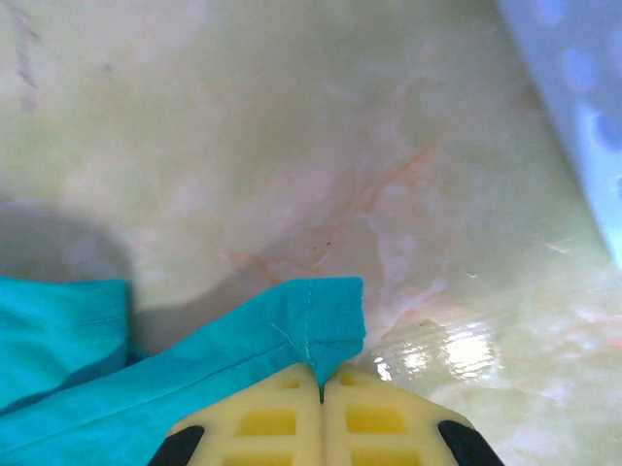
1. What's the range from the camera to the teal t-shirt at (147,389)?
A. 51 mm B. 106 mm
B
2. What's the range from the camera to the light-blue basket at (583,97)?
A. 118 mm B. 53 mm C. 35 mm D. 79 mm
D
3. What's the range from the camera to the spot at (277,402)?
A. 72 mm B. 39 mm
A
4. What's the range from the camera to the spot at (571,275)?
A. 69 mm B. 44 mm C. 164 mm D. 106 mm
D
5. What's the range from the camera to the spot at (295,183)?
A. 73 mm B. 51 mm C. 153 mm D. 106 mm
D
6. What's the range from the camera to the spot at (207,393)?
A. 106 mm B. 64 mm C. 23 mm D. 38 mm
A
